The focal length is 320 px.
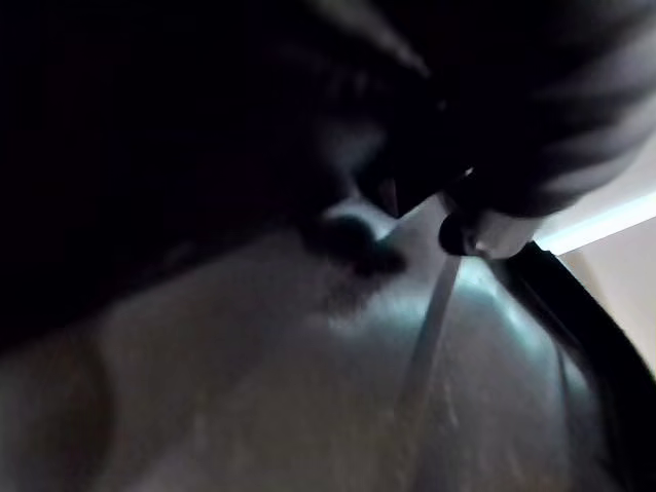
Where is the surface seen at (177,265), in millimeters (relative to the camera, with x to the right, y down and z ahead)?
(-35, 5, 75)

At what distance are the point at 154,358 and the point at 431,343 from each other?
0.077 metres

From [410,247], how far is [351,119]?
49 millimetres

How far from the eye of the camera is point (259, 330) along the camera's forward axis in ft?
0.249

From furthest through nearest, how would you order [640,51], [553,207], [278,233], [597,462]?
[597,462] > [278,233] > [553,207] > [640,51]

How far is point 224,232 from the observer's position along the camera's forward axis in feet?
0.268

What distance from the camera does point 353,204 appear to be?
10.4 centimetres

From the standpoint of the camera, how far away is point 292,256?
0.293 feet

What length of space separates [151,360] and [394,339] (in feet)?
0.204

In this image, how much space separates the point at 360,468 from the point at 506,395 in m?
0.066

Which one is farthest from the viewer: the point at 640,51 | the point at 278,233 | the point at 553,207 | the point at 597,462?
the point at 597,462

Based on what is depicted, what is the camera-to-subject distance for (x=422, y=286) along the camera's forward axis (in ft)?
0.352

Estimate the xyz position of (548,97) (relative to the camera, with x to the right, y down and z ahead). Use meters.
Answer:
(0.031, -0.021, 0.045)

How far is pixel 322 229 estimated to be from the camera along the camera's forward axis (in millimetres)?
98

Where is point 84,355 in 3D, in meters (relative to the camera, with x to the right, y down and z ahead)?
(-0.046, 0.021, 0.061)

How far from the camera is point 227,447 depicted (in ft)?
0.202

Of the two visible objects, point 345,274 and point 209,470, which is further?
point 345,274

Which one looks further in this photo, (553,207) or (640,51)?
(553,207)

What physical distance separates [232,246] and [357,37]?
0.055 meters

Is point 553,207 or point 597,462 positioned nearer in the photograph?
point 553,207

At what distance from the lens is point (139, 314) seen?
0.220 ft

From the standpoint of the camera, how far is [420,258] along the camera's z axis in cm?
11.2
